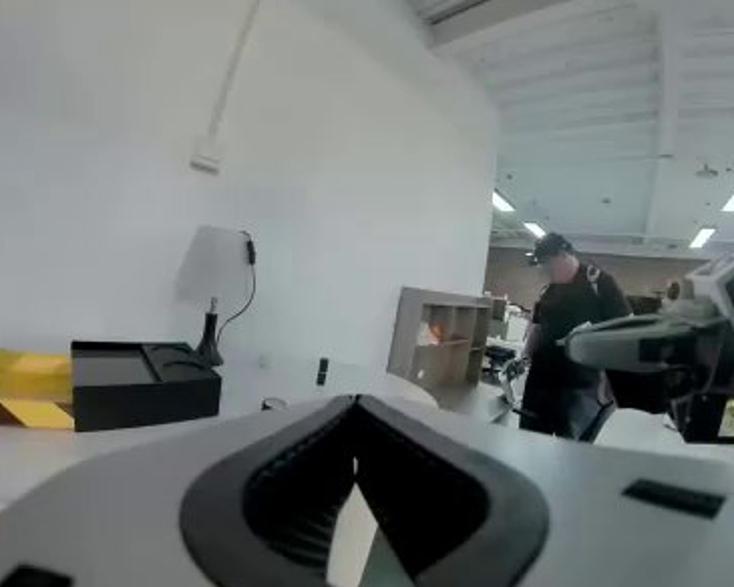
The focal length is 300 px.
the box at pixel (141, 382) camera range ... 16.4 in
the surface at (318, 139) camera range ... 41.2 in
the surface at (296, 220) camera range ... 41.1 in
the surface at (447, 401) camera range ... 66.2 in
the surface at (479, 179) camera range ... 77.6 in
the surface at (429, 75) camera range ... 57.0 in
